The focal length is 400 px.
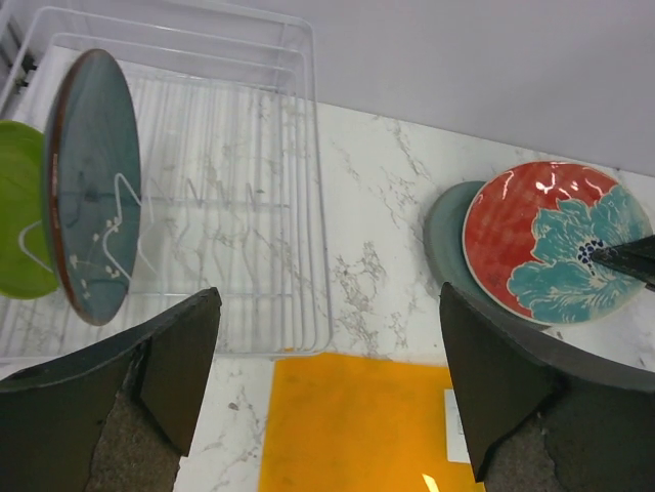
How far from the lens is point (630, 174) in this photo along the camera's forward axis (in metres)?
0.714

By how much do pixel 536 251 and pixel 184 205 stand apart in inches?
17.16

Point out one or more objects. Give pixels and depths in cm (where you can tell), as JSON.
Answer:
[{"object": "orange mat", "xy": [358, 431], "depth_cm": 40.5}, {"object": "clear dish rack", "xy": [297, 257]}, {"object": "dark teal-blue plate", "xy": [97, 185], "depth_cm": 31.3}, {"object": "lime-green plate", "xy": [17, 216], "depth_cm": 33.5}, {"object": "grey-green plate", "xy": [444, 234], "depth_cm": 52.6}]

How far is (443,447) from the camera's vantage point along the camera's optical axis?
414 millimetres

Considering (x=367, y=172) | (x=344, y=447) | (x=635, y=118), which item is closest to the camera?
(x=344, y=447)

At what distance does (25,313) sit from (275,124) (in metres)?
0.360

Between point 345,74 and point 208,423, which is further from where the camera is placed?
point 345,74

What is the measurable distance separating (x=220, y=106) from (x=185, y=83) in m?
0.058

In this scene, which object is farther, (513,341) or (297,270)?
(297,270)

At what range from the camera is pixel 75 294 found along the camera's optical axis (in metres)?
0.254

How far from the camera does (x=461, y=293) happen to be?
0.131 m

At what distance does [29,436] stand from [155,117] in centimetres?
52.1

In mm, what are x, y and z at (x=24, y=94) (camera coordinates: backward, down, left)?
(-475, -182, 370)

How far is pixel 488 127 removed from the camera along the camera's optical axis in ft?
2.063

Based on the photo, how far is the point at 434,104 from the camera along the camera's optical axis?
590 millimetres

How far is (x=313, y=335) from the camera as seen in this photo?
0.439m

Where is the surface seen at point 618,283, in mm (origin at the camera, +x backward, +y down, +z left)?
(-475, 43, -341)

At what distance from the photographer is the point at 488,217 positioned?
51.5 cm
